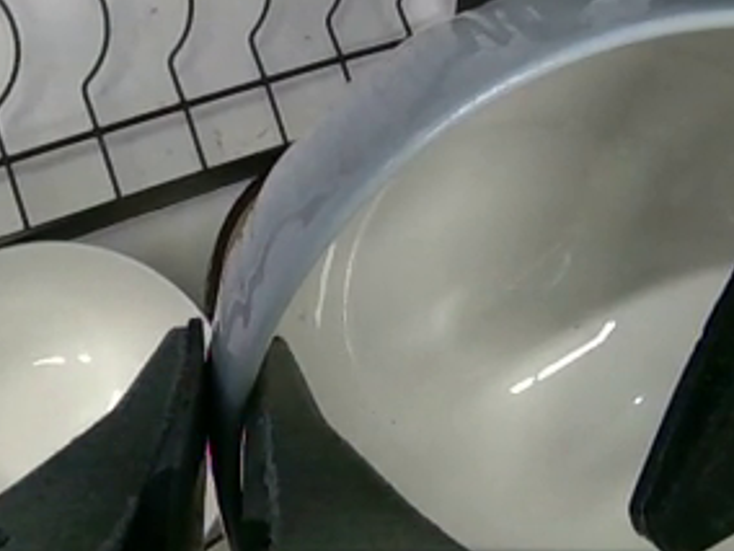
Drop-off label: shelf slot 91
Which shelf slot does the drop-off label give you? Shelf slot 91
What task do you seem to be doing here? Handling dishes by a rack
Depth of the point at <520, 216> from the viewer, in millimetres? It's roughly 170 mm from the lens.
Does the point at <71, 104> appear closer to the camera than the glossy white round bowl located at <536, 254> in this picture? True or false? False
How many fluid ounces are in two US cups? 16 fluid ounces
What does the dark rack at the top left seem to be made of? It seems to be made of dark metal wire.
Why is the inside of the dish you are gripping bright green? The inside of that dish isn't green; it is a whitish colour.
